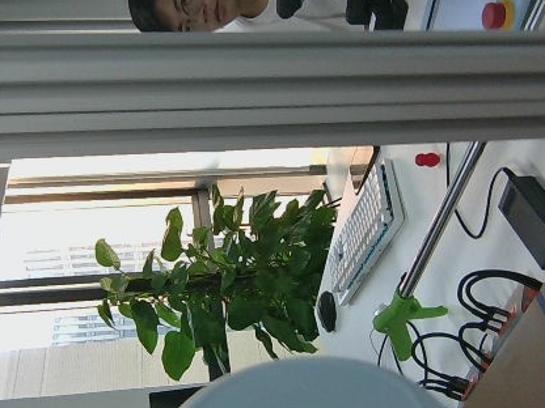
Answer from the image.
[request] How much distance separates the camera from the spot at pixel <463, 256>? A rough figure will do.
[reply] about 34 inches
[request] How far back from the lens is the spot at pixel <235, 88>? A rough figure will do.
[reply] about 13 inches
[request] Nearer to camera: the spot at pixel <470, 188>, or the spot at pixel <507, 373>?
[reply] the spot at pixel <507, 373>
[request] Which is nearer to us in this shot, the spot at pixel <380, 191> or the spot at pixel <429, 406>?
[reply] the spot at pixel <429, 406>
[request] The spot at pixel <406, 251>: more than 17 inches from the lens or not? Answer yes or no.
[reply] yes
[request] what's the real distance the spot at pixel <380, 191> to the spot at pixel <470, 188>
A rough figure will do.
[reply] about 11 inches
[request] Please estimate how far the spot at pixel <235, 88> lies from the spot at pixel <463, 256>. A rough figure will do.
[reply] about 25 inches
